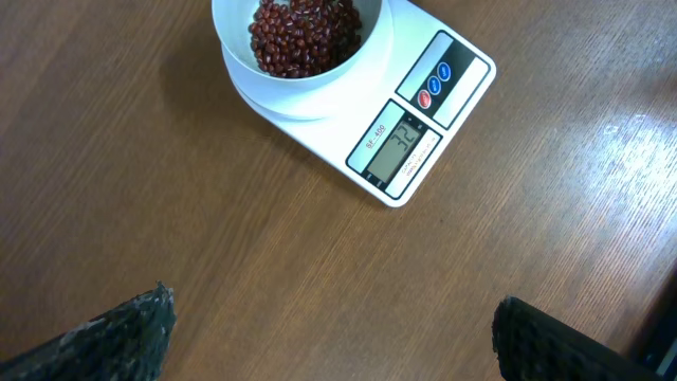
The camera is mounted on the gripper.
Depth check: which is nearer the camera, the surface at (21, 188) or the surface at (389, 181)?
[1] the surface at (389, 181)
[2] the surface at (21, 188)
1
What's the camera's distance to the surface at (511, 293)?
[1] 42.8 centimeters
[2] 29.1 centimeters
2
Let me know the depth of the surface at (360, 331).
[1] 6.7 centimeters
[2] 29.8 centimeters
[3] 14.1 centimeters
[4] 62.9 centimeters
2
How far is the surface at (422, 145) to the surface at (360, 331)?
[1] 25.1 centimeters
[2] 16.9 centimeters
2
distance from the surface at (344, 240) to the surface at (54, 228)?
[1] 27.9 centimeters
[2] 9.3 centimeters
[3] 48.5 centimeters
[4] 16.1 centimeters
1
